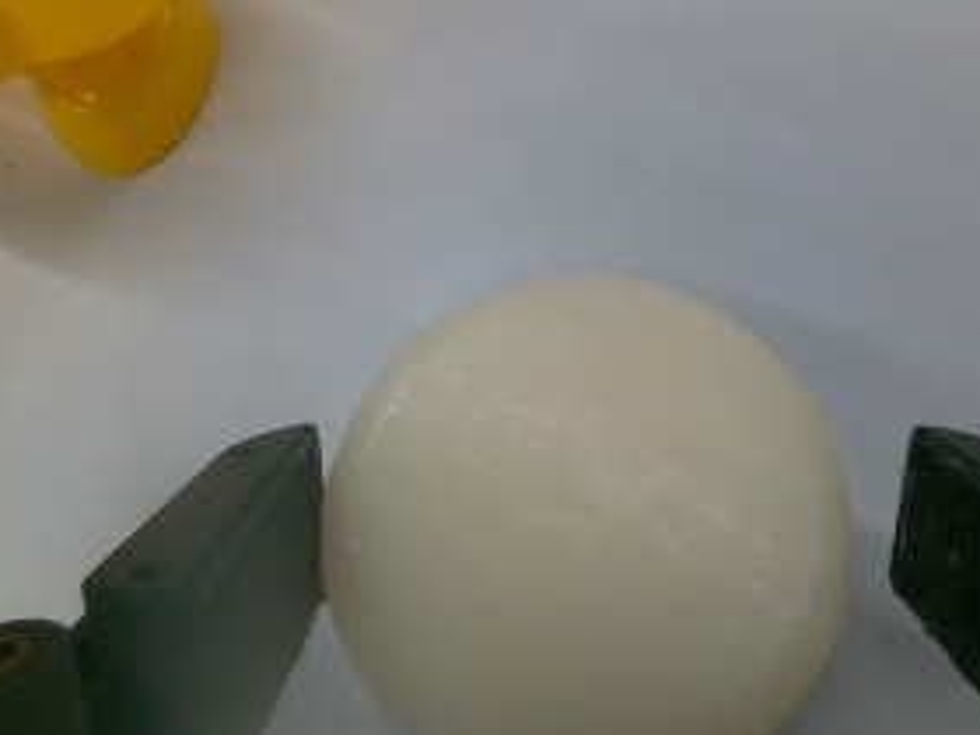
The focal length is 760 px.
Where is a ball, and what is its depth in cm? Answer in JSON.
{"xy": [586, 533], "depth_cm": 7.4}
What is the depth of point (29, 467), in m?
0.140
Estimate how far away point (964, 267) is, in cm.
13.3
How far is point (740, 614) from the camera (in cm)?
8.5
